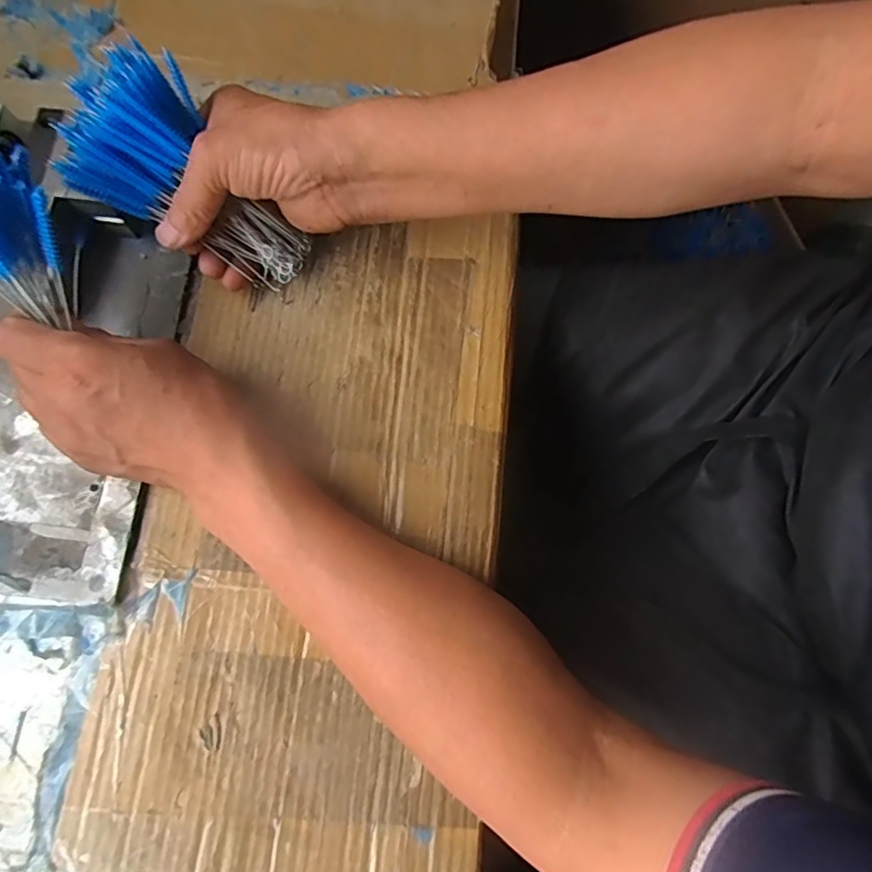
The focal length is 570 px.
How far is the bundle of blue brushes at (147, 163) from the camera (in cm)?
33.4
